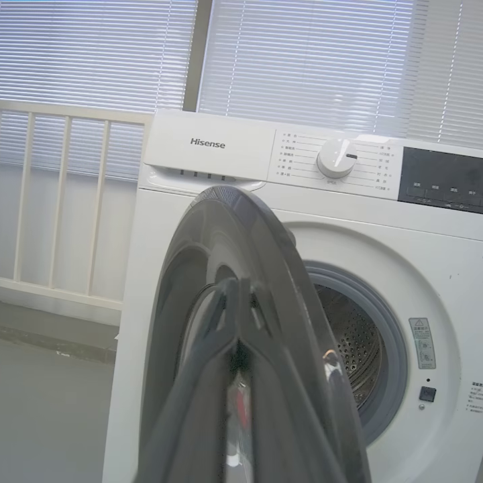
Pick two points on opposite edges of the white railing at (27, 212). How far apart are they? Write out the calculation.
Real span ≈ 72.4 cm
Opposite edges: (21, 291), (37, 103)
Span in pixels = sqrt((37 - 21)^2 + (291 - 103)^2) = 189 px
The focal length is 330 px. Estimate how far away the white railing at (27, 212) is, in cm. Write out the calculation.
Depth = focal length * real span / span in pixels = 330 * 72.4 / 189 = 126.4 cm
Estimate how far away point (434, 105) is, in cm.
115.1
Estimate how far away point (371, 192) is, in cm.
44.0
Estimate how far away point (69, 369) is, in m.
1.10
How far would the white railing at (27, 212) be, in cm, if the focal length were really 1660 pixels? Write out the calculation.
Depth = focal length * real span / span in pixels = 1660 * 72.4 / 189 = 635.9 cm
